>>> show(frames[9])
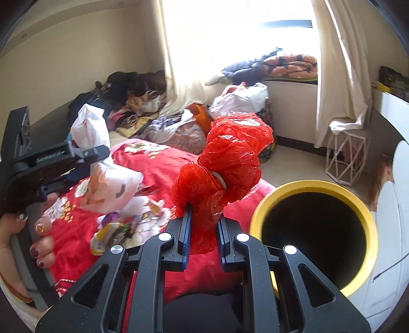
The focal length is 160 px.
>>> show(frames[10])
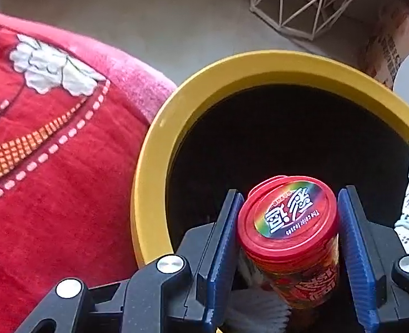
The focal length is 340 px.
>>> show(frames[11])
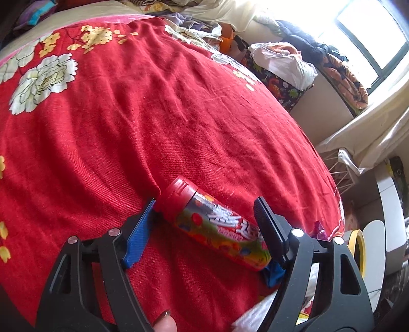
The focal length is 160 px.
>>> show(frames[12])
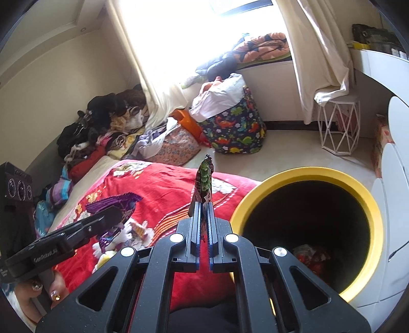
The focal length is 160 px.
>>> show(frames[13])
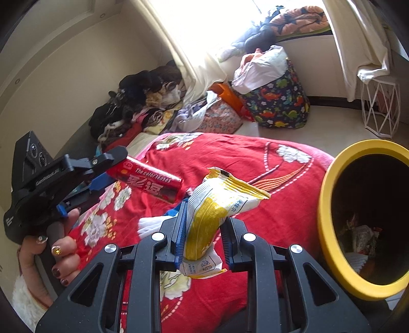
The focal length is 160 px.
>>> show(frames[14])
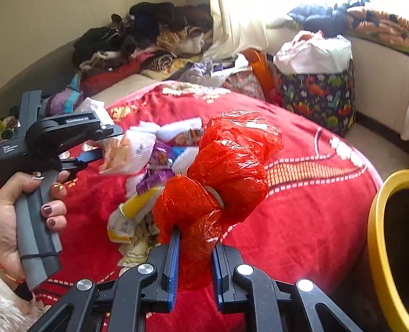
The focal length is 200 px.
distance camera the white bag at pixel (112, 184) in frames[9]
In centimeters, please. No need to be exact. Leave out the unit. 14
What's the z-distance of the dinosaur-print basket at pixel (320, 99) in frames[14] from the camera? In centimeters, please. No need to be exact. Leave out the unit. 95
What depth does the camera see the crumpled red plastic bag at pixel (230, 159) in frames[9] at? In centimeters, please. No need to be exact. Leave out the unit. 11
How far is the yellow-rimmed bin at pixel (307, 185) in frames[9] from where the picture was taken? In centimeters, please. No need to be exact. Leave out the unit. 29
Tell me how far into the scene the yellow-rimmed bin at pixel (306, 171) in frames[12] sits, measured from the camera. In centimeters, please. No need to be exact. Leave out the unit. 26
